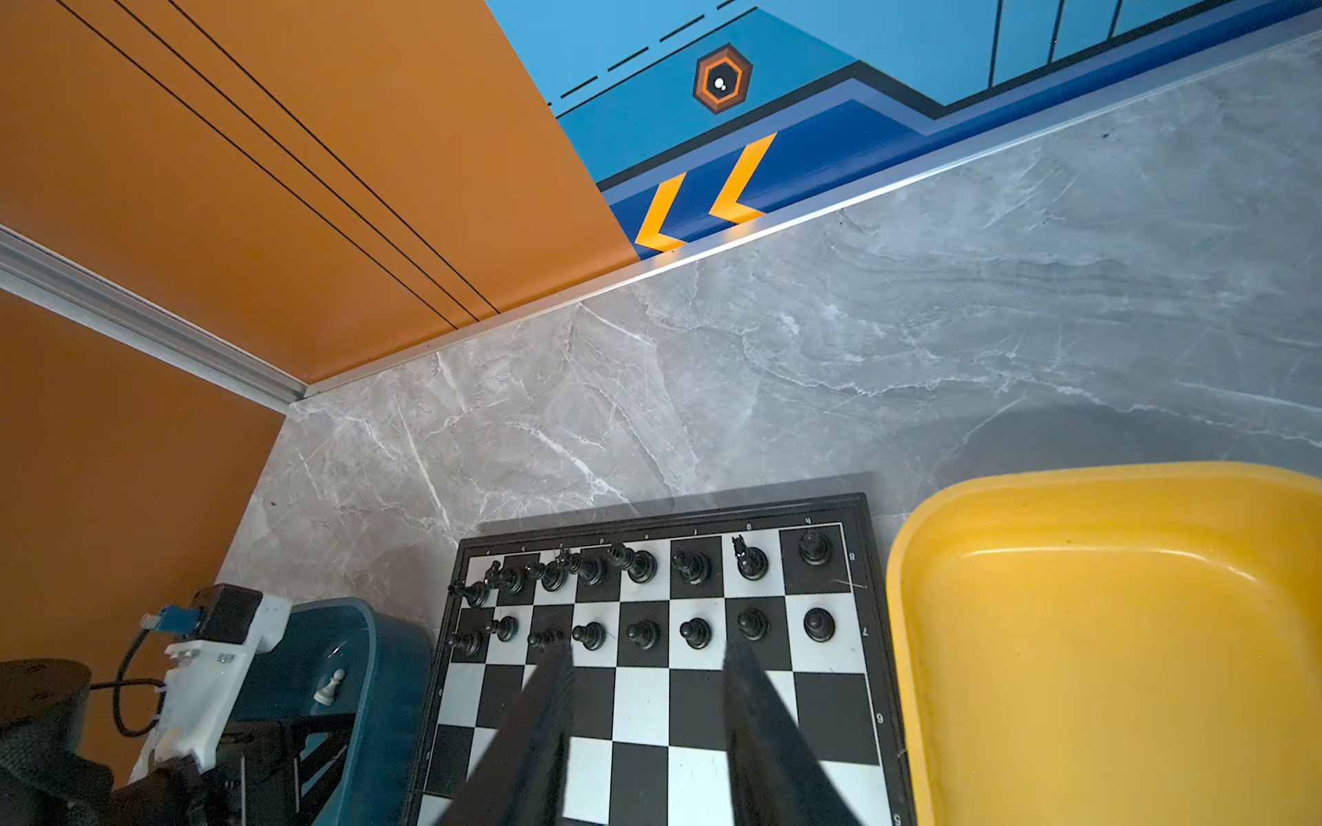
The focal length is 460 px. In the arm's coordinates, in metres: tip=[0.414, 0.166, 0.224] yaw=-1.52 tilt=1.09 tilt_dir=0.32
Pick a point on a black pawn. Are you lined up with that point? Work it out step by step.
Black pawn: at (819, 623)
Where the gripper would land if lowered vertically: (808, 690)
Offset right in the image ≈ 0.012 m
Offset up in the image ≈ 0.026 m
Image right, in the arm's axes = (cos(yaw), sin(yaw)) = (cos(-1.52), sin(-1.52)) = (0.051, -0.999)
Image up, in the arm's axes = (-sin(yaw), cos(yaw)) = (0.999, 0.051)
Move = offset right × image right + offset up × image up = 0.012 × (0.051, -0.999) + 0.026 × (0.999, 0.051) = (0.027, -0.011) m
New position = tip + move = (0.414, 0.166) + (0.027, -0.011) = (0.441, 0.155) m
Distance to move = √(0.027² + (-0.011)²) = 0.029 m
Lined up (within 0.02 m)? 0.029 ≥ 0.02, so no
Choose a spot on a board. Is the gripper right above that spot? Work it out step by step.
Board: at (649, 772)
Where the gripper would land if lowered vertically: (808, 690)
Offset right in the image ≈ -0.091 m
Offset up in the image ≈ -0.034 m
Image right, in the arm's axes = (cos(yaw), sin(yaw)) = (cos(-1.52), sin(-1.52)) = (0.051, -0.999)
Image up, in the arm's axes = (-sin(yaw), cos(yaw)) = (0.999, 0.051)
Move = offset right × image right + offset up × image up = -0.091 × (0.051, -0.999) + (-0.034) × (0.999, 0.051) = (-0.039, 0.089) m
New position = tip + move = (0.414, 0.166) + (-0.039, 0.089) = (0.375, 0.255) m
Distance to move = √((-0.039)² + 0.089²) = 0.097 m
Lined up (within 0.02 m)? 0.097 ≥ 0.02, so no
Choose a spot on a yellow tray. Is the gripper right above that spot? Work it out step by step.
Yellow tray: at (1108, 604)
Where the gripper would land if lowered vertically: (808, 690)
Offset right in the image ≈ 0.139 m
Offset up in the image ≈ 0.029 m
Image right, in the arm's axes = (cos(yaw), sin(yaw)) = (cos(-1.52), sin(-1.52)) = (0.051, -0.999)
Image up, in the arm's axes = (-sin(yaw), cos(yaw)) = (0.999, 0.051)
Move = offset right × image right + offset up × image up = 0.139 × (0.051, -0.999) + 0.029 × (0.999, 0.051) = (0.036, -0.137) m
New position = tip + move = (0.414, 0.166) + (0.036, -0.137) = (0.450, 0.029) m
Distance to move = √(0.036² + (-0.137)²) = 0.142 m
Lined up (within 0.02 m)? 0.142 ≥ 0.02, so no
